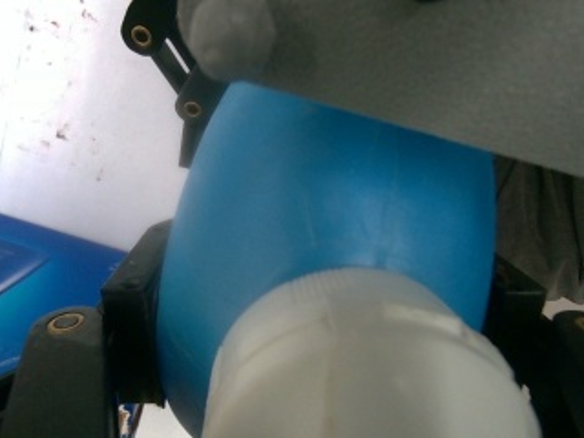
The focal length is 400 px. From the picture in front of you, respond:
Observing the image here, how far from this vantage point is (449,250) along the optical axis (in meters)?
0.07

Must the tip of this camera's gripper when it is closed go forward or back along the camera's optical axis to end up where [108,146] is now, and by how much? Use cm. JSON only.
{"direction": "forward", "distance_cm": 18.8}

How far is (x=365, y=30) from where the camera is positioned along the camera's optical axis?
46 mm

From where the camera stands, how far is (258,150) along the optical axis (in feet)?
0.24

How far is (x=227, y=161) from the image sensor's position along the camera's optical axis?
75 mm

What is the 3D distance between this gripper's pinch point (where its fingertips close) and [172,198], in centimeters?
23.1

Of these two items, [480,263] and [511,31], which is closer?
[511,31]

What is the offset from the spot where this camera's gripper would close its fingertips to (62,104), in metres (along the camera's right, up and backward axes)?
(-0.175, 0.095, -0.174)

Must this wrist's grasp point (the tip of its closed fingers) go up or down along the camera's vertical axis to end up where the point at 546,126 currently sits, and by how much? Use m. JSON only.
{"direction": "up", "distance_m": 0.019}

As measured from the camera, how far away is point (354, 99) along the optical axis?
0.165 ft

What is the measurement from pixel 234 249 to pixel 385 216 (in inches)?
1.07

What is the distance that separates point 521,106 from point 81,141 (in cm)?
31.8

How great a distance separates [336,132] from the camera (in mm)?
70

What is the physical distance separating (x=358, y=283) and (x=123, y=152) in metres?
0.29

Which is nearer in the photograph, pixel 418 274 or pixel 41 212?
pixel 418 274

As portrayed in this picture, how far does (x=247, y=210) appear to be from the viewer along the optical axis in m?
0.07

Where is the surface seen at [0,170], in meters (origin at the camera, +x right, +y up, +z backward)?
(-0.232, 0.039, -0.296)

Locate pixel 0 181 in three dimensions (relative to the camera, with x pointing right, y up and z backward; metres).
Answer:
(-0.233, 0.030, -0.299)

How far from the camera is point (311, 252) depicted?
68 mm

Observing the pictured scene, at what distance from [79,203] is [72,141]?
0.166 feet

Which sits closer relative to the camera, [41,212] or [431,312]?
[431,312]

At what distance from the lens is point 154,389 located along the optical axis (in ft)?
0.26

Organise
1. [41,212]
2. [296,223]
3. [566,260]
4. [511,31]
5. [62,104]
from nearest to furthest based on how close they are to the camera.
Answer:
1. [511,31]
2. [296,223]
3. [62,104]
4. [41,212]
5. [566,260]

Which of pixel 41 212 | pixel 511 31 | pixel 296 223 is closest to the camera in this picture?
pixel 511 31

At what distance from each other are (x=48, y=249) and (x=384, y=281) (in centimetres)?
29.5

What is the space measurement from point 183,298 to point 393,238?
0.04 m

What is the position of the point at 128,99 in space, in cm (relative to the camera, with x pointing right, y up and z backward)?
(-12.5, 9.1, -29.3)
